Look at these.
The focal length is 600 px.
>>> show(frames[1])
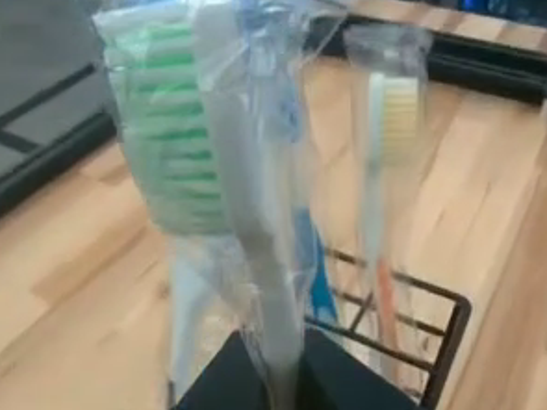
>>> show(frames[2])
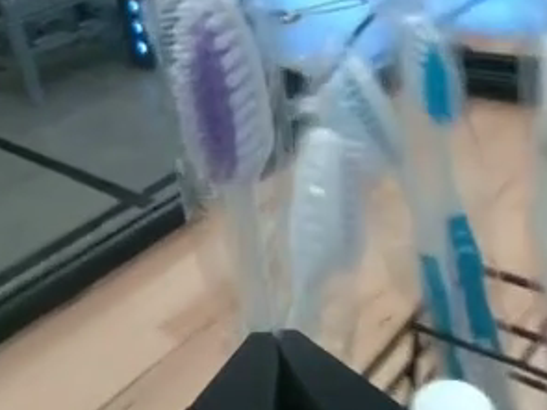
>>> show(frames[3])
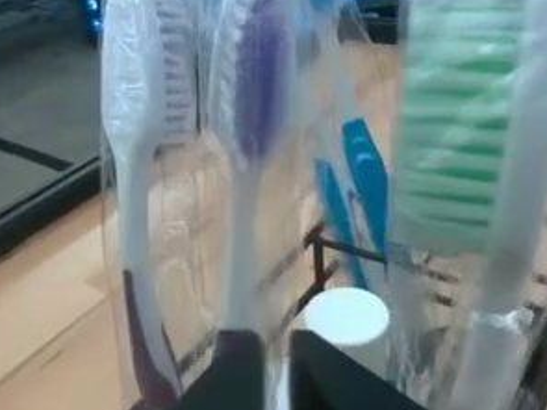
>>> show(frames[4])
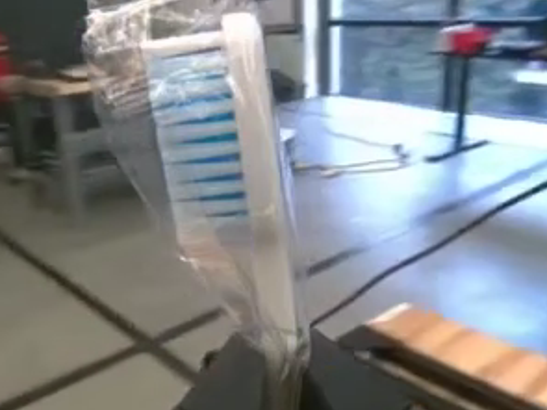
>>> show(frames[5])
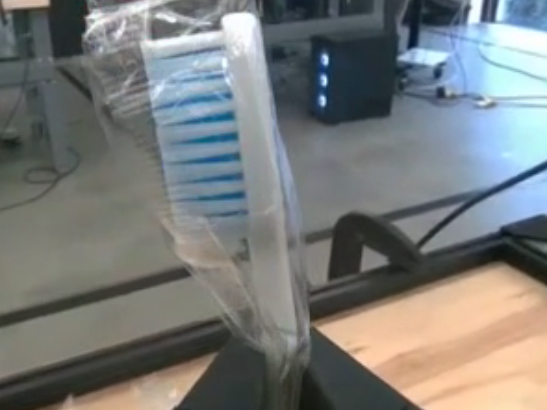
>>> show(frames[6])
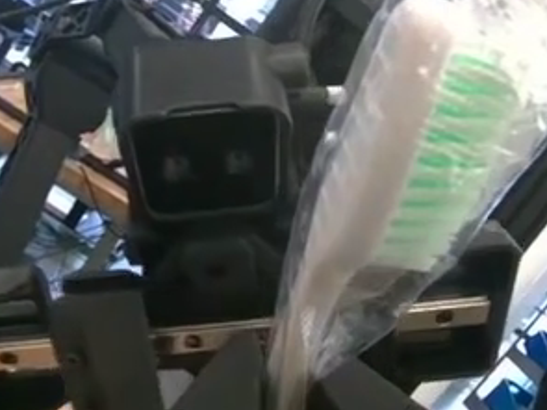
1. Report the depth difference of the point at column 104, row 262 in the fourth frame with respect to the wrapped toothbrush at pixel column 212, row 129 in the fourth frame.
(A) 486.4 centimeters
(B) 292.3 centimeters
(B)
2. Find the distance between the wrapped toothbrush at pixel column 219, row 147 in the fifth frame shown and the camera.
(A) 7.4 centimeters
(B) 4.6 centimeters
(A)
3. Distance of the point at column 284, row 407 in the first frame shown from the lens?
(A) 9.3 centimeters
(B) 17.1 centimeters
(A)
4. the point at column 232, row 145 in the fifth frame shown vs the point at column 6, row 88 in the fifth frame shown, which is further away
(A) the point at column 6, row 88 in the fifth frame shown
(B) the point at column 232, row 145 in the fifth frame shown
(A)
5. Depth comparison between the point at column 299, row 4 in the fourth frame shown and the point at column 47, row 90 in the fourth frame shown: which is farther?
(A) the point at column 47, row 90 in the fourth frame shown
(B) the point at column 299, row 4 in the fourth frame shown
(B)
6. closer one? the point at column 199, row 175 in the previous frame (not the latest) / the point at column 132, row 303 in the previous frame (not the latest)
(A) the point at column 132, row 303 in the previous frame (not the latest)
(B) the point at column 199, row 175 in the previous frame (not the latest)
(B)
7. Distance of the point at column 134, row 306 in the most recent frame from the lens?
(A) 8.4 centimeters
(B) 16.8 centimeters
(B)
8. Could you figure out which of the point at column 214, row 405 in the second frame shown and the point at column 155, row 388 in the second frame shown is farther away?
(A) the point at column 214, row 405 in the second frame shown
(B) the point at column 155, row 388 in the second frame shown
(B)
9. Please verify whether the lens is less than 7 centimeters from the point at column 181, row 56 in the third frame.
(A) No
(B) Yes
(A)
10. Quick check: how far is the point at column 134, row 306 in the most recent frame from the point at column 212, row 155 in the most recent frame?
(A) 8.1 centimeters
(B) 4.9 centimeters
(B)
